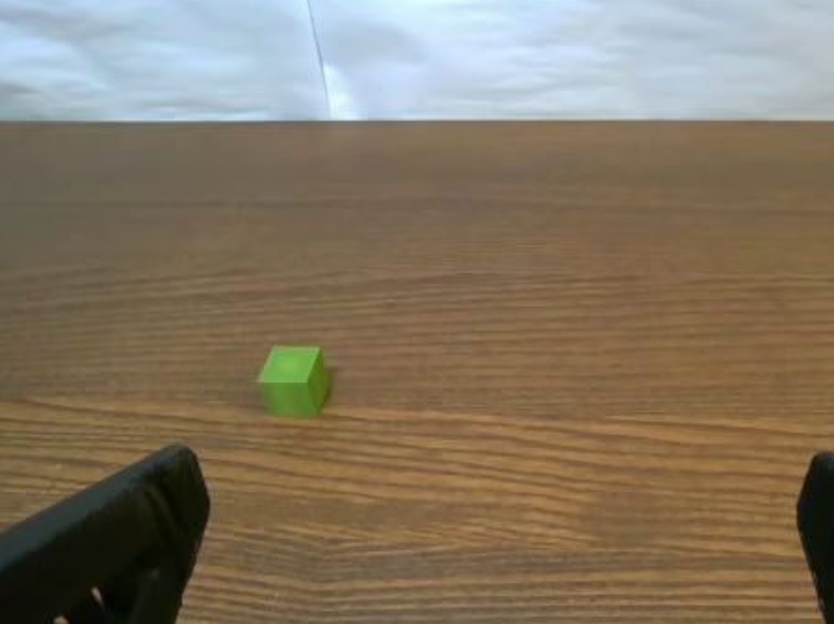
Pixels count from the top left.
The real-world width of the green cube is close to 1.4 in.
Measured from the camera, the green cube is 12.4 in away.
